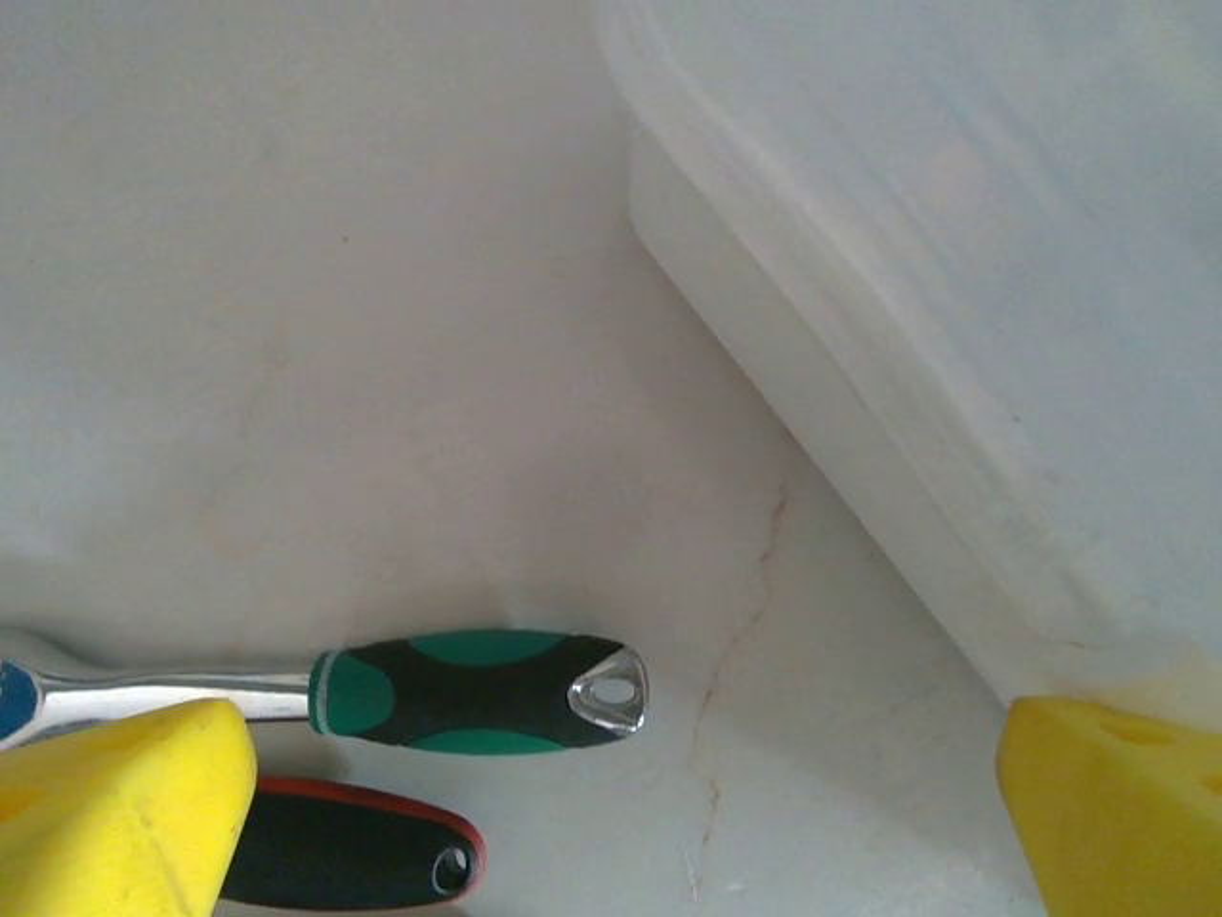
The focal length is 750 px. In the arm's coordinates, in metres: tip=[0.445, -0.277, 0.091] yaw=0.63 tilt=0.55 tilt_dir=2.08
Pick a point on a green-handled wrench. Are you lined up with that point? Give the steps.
Green-handled wrench: pixel (478, 690)
Spot straight below the gripper: (604, 662)
Gap right in the picture ~ -0.024 m
Gap up in the picture ~ -0.005 m
Picture right, in the arm's axes = (cos(yaw), sin(yaw)) = (cos(0.63), sin(0.63)) = (0.808, 0.589)
Picture up, in the arm's axes = (-sin(yaw), cos(yaw)) = (-0.589, 0.808)
Move = gap right * picture right + gap up * picture up = -0.024 * (0.808, 0.589) + (-0.005) * (-0.589, 0.808) = (-0.016, -0.018) m
New position = tip + move = (0.445, -0.277) + (-0.016, -0.018) = (0.429, -0.295) m
Length of the move = sqrt((-0.016)**2 + (-0.018)**2) = 0.024 m
Lined up (within 0.02 m)? 0.024 >= 0.02, so no
